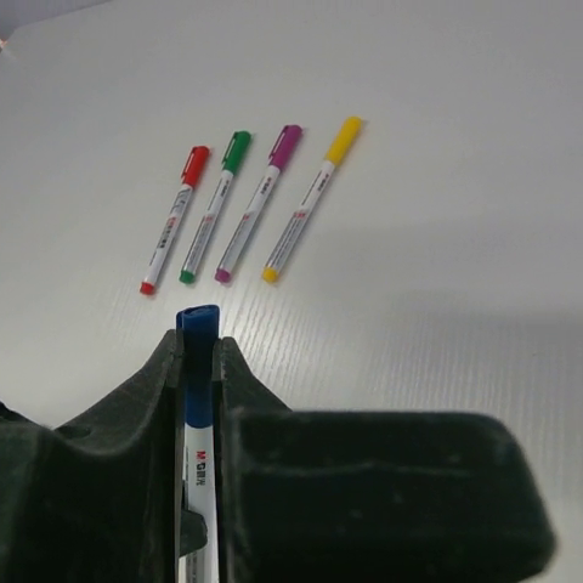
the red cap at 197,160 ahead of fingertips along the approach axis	26.1cm
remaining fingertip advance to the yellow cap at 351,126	23.6cm
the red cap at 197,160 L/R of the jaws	Left
